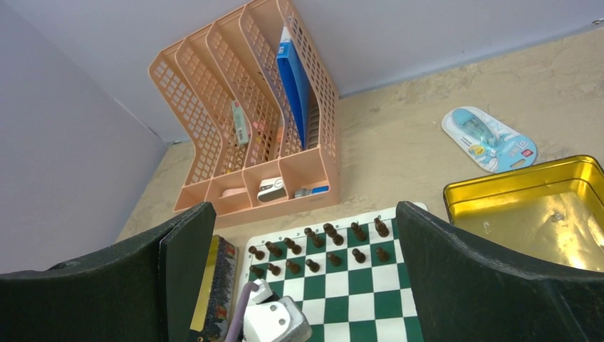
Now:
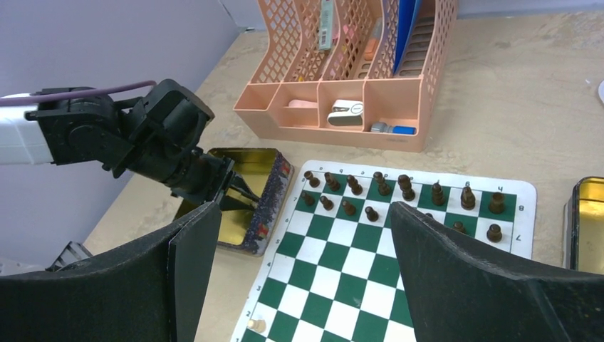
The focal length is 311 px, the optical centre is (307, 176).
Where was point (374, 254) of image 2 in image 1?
[324, 299]
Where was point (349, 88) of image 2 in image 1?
[269, 169]
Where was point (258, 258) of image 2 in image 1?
[221, 341]
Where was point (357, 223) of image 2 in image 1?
[303, 278]
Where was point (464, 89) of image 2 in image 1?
[357, 147]
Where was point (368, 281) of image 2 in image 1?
[325, 325]
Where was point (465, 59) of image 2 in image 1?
[352, 126]
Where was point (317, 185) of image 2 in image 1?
[262, 257]
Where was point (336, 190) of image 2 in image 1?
[280, 256]
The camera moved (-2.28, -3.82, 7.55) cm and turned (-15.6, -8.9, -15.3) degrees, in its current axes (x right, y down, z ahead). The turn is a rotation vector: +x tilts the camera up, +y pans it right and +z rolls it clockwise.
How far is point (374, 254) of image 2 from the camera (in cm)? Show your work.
In image 1: (324, 299)
Lens distortion: small
Without the rotation = (324, 299) rotated by (15.6, 8.9, 15.3) degrees = (349, 217)
Parallax in y = 217 - 254 = -37 px
Pixels from centre = 217 - 176 = 41 px
Depth = (focal length * move down - pixels from centre * move ahead) / parallax = (311 * (-3.82) - 41 * 7.55) / (-37) = (-1188.02 - 309.55) / (-37) = -1497.57 / (-37) = 40.5 cm
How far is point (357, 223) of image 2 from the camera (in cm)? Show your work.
In image 1: (303, 278)
Lens distortion: small
Without the rotation = (303, 278) rotated by (15.6, 8.9, 15.3) degrees = (336, 193)
Parallax in y = 193 - 223 = -30 px
Pixels from centre = 193 - 176 = 17 px
Depth = (focal length * move down - pixels from centre * move ahead) / parallax = (311 * (-3.82) - 17 * 7.55) / (-30) = (-1188.02 - 128.35) / (-30) = -1316.37 / (-30) = 43.9 cm
